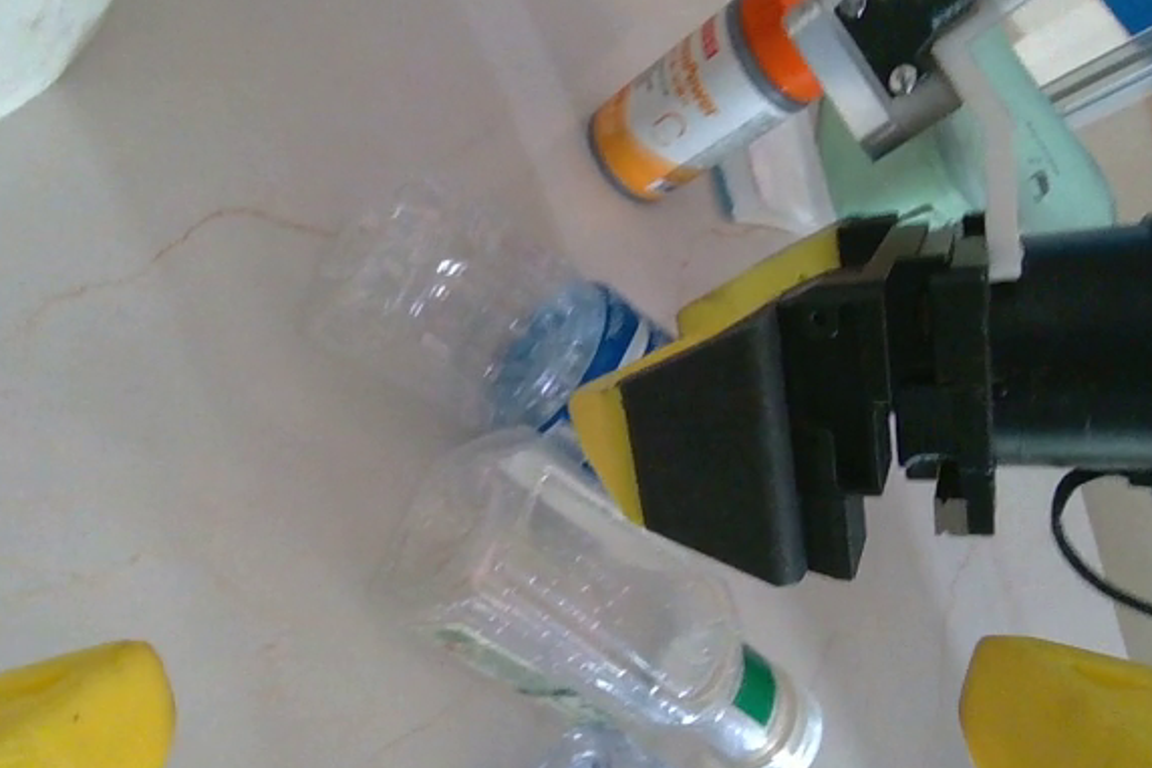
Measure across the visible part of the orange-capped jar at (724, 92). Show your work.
Real size ≈ 5.0 cm
Endpoints: (683, 39), (758, 136)
Size in pixels = sqrt((758 - 683)^2 + (136 - 39)^2) = 123 px
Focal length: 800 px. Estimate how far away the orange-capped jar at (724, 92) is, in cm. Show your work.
Distance from the camera = focal length * real size / size in pixels = 800 * 5.0 / 123 = 32.5 cm
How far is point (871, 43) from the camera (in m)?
0.169
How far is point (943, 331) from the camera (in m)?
0.155
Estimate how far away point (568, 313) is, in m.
0.258
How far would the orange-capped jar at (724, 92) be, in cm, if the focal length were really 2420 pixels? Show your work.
Distance from the camera = focal length * real size / size in pixels = 2420 * 5.0 / 123 = 98.4 cm
